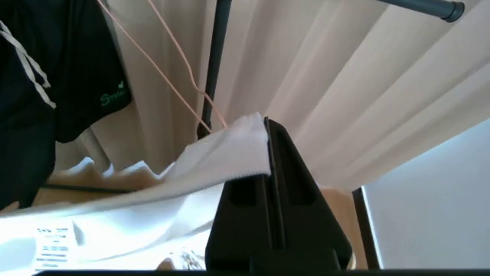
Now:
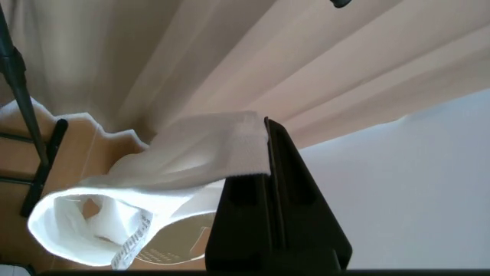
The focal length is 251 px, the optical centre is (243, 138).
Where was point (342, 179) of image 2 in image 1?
[479, 177]
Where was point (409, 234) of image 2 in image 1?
out of view
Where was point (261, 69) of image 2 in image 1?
[361, 90]
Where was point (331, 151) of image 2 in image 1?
[453, 150]
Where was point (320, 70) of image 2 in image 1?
[420, 75]
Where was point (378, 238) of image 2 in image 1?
out of view
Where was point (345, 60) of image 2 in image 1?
[445, 58]
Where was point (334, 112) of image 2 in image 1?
[444, 109]
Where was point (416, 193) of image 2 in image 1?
out of view
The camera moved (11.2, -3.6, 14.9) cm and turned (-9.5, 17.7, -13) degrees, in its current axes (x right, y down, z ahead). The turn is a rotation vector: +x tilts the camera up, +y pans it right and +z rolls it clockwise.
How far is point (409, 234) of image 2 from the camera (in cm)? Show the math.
Match in image 1: out of view, so can't triangulate
Estimated depth ≈ 73.7 cm
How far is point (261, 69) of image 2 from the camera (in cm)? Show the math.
Match in image 1: (361, 90)
Lens distortion: small
Without the rotation = (361, 90) rotated by (9.5, -17.7, 13) degrees = (291, 70)
Parallax in x = 291 - 261 = 30 px
Pixels from centre = 291 - 243 = 48 px
Depth = (focal length · move right - pixels from centre · move ahead) / parallax = (251 · 11.2 - 48 · 14.9) / 30 = (2811.2 - 715.2) / 30 = 2096 / 30 = 69.9 cm
